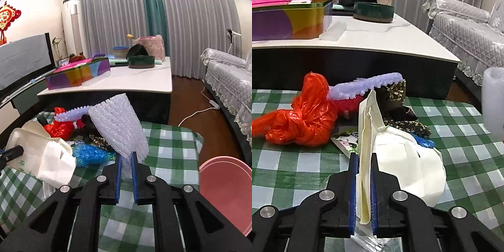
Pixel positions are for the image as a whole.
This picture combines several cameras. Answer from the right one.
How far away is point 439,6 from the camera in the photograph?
1390 millimetres

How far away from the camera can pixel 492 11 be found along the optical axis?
1444 mm

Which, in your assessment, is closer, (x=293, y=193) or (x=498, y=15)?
(x=293, y=193)

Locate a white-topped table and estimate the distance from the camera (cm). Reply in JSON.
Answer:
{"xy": [379, 39], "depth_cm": 38.5}

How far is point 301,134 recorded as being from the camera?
23.7 centimetres

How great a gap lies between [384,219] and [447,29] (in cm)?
151.7

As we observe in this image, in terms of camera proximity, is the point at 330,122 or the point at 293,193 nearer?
the point at 293,193

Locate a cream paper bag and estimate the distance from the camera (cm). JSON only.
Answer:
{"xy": [404, 166], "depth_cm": 18.2}

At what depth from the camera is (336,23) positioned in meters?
0.430

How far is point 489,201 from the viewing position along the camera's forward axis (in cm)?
22.8

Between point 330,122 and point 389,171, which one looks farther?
point 330,122

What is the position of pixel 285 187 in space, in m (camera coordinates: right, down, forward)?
(-0.111, 0.077, 0.204)

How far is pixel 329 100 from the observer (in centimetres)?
26.0

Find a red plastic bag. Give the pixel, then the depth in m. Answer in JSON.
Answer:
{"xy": [302, 116], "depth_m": 0.236}

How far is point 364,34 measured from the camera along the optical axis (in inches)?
15.86

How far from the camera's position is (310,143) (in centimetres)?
24.8

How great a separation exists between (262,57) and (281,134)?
18.1 cm

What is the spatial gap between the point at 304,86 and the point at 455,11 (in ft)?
5.763

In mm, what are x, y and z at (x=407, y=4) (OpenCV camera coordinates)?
(359, -1355, 1825)

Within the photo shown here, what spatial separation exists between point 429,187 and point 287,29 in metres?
0.358
